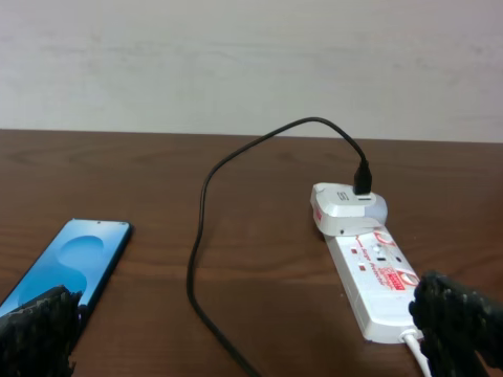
Operator: Is the gap between the fingertips and the phone at (74, 265) smaller than 10 cm? Yes or no?
Robot: No
Operator: how far forward along the gripper's pointing direction is the black plug at (364, 174) relative to the finger tips
Give it in cm.
Robot: Around 24.3 cm forward.
Operator: Is the black plug at (364, 174) left or right of the gripper, and by how much? Give it in cm.
Robot: Estimate: 12.9 cm to the right.
